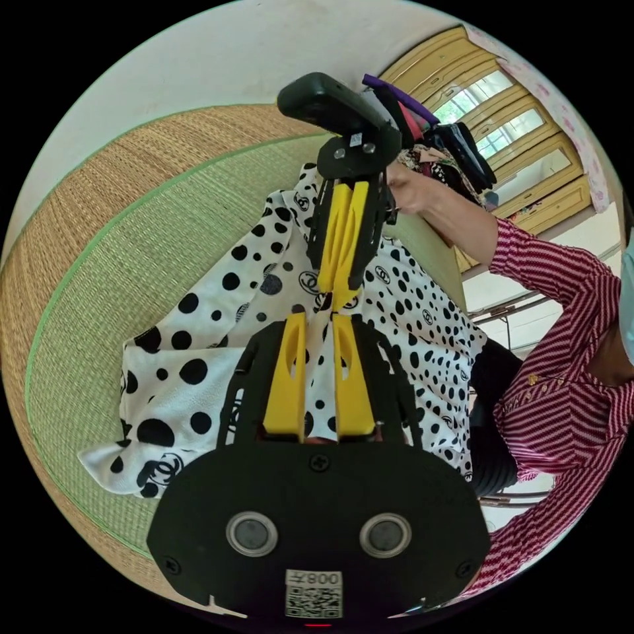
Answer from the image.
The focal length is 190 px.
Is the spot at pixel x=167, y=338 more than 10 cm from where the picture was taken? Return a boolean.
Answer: True
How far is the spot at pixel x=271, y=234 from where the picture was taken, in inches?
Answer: 8.8 in, roughly.
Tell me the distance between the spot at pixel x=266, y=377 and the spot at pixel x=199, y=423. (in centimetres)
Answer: It's about 11.8 cm.
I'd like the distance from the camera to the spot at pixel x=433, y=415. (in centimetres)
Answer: The depth is 28.2 cm.
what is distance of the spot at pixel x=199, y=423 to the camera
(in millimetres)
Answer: Around 130 mm.
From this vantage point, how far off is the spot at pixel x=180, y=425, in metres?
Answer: The spot at pixel x=180, y=425 sits about 0.121 m away.
